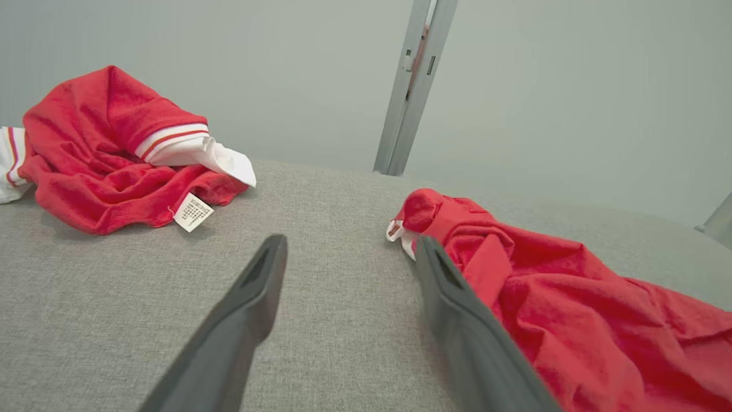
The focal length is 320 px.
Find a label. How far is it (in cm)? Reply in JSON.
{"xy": [192, 213], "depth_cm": 25.9}
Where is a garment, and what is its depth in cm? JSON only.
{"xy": [647, 359], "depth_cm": 19.7}
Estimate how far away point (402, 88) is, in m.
0.670
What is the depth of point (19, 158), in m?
0.266
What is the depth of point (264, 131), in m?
0.705
